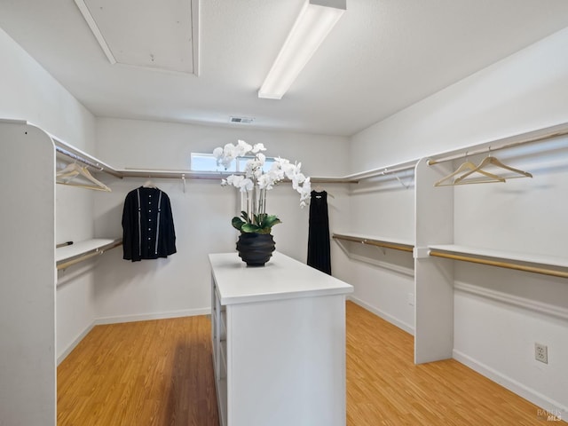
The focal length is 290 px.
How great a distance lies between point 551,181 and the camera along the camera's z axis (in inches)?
75.9

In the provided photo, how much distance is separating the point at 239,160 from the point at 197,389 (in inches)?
111

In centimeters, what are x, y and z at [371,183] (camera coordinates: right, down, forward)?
(120, -41, 397)

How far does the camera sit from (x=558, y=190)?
1890 millimetres

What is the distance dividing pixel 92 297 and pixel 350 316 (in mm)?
3150

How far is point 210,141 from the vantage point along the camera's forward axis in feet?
12.8

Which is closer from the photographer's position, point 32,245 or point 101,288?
point 32,245

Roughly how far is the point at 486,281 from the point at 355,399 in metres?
1.42

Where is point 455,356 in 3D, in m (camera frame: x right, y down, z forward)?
(1.55, 1.29, 2.62)

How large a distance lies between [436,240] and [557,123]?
1214mm

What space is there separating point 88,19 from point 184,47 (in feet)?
1.79

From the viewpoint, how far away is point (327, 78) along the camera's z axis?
2545mm

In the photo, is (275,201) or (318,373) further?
(275,201)

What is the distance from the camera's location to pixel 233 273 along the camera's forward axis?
5.68 ft

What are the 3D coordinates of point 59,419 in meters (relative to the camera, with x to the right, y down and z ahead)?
(-1.45, 1.33, 1.86)

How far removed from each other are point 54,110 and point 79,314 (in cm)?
204

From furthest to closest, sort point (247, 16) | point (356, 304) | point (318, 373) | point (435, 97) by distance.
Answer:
point (356, 304)
point (435, 97)
point (247, 16)
point (318, 373)

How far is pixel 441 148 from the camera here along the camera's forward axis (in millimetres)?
2801

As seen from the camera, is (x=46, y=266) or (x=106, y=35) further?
(x=106, y=35)

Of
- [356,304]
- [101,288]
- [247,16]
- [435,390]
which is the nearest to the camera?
[247,16]

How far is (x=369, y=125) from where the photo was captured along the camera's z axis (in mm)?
3967

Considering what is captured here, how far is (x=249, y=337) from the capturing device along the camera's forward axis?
1321 millimetres

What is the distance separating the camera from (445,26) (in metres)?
1.82
